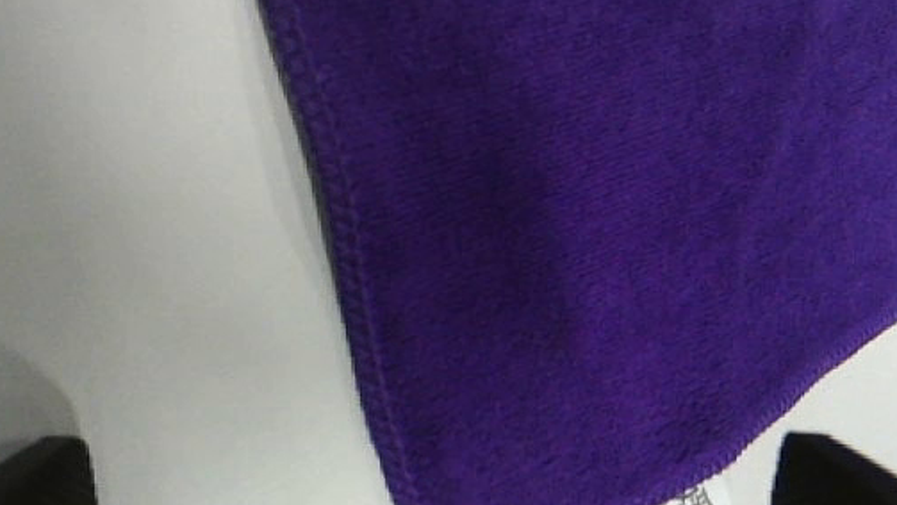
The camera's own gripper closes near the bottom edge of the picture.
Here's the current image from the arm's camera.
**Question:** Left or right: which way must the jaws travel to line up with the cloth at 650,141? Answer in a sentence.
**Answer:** Relative to the gripper, the cloth at 650,141 is on the right.

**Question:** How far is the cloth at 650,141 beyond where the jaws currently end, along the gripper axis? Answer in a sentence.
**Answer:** Projected onto the approach axis, the distance from the fingertips to the cloth at 650,141 comes to 66 millimetres.

